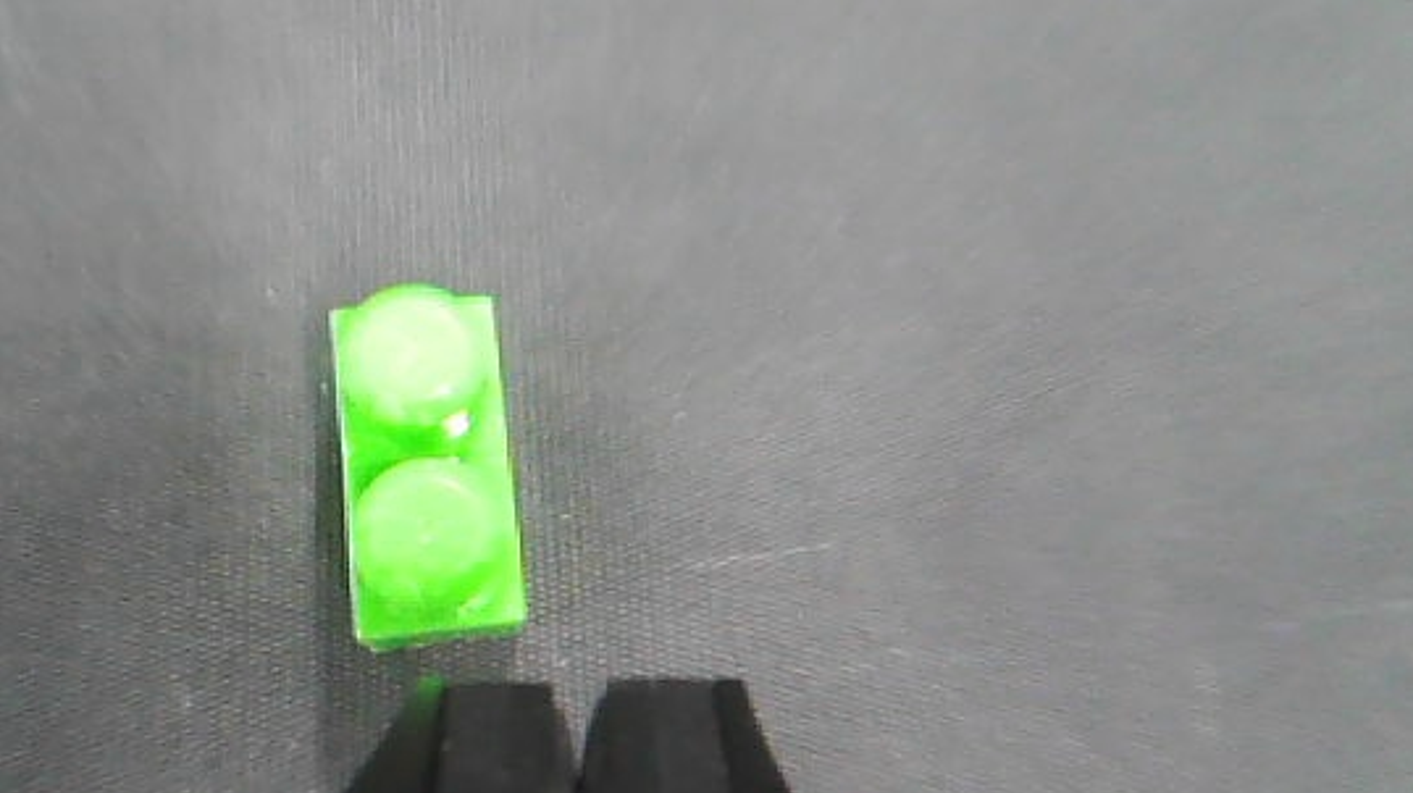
real length of the green block	6.4 cm
the green block width across	3.1 cm
camera-to-green block distance	23.1 cm
